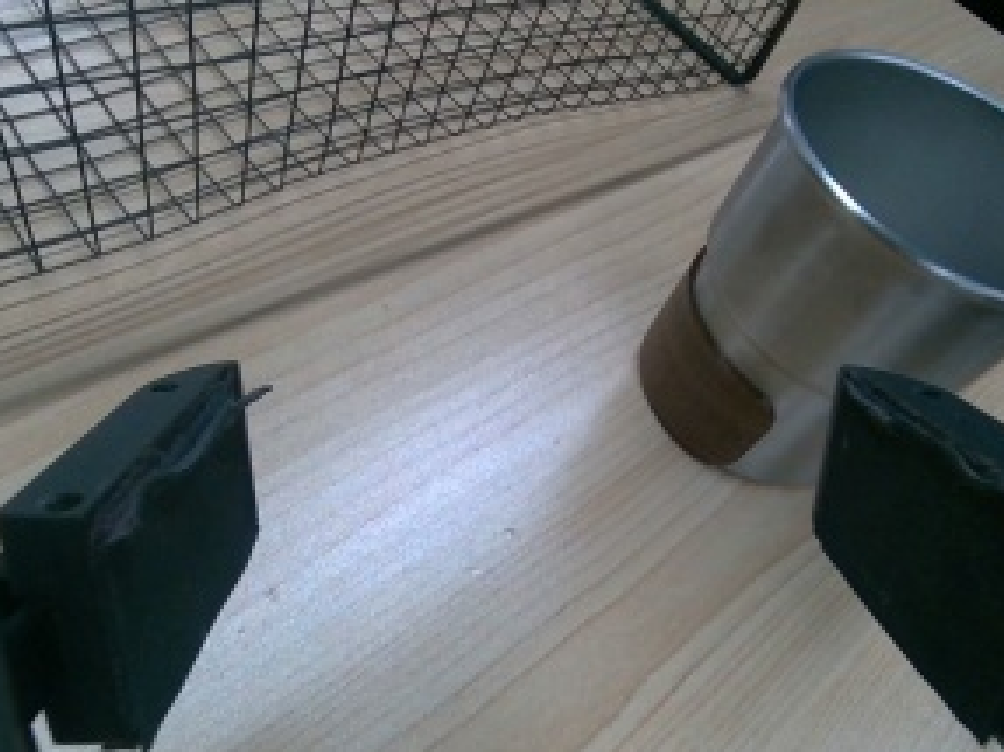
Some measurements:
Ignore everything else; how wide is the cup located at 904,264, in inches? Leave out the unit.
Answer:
2.6
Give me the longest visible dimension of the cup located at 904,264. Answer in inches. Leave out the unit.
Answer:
4.1
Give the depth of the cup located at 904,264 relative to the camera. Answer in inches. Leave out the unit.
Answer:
5.4
